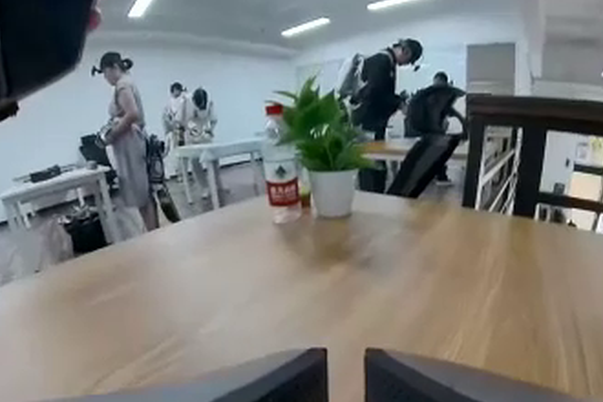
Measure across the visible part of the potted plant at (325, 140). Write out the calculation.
Actual size ≈ 29.8 cm
Edge pixels: (304, 84), (352, 210)
Size in the image = √((352 − 304)² + (210 − 84)²) = 135 px
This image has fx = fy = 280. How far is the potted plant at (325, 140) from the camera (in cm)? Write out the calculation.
Distance from the camera = focal length × actual size / size in the image = 280 × 29.8 / 135 = 61.8 cm
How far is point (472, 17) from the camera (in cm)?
434.3
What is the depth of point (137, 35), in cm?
400.8
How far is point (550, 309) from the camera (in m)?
0.29
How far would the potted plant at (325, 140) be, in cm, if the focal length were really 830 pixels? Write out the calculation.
Distance from the camera = focal length × actual size / size in the image = 830 × 29.8 / 135 = 183.2 cm
